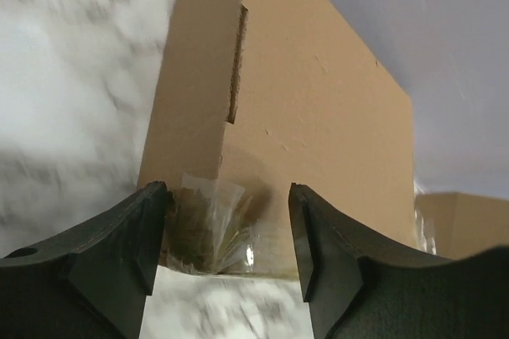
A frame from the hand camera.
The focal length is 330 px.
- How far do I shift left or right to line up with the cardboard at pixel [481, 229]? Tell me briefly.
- Probably 32.2 cm right.
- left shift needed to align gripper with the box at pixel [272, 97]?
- No
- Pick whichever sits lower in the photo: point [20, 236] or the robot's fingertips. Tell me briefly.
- Point [20, 236] is lower in the photo.
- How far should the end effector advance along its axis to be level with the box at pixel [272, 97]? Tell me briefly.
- 4.6 cm.
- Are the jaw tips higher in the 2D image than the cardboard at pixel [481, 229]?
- Yes.
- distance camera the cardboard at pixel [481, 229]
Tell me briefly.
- I'd estimate 43.0 cm.
